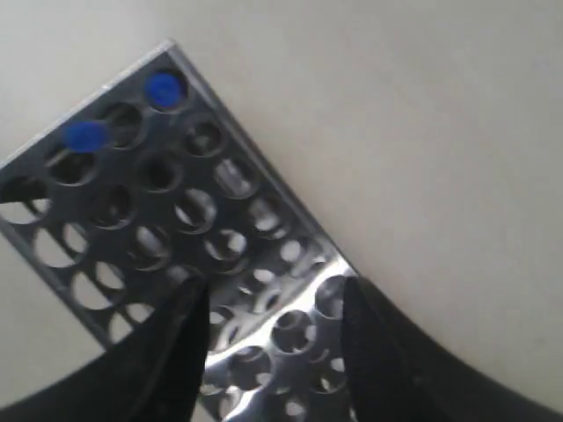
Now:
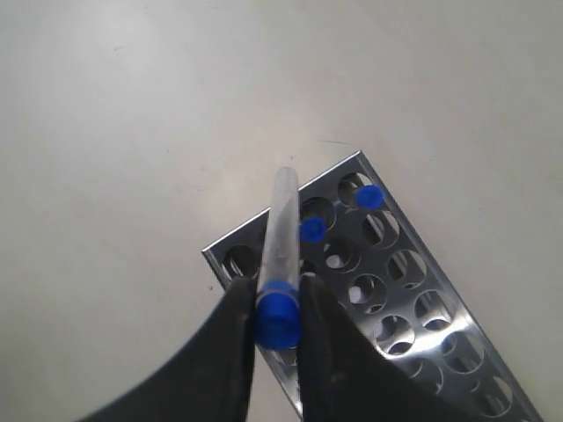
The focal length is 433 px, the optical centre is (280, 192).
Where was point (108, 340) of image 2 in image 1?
out of view
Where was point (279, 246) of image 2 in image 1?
moved
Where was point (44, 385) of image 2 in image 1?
out of view
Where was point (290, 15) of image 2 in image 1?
out of view
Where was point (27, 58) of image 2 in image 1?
out of view
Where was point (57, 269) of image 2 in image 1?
out of view
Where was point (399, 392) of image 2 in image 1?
on the gripper
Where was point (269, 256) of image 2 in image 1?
moved
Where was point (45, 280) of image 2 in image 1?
out of view
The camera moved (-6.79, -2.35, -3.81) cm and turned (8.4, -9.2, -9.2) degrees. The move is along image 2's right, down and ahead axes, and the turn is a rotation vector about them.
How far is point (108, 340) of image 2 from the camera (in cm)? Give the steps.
Match in image 1: out of view, so can't triangulate
Depth ~ 32.3 cm
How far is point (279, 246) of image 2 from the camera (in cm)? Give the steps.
Match in image 1: it moved, so can't triangulate
Depth ~ 14.6 cm
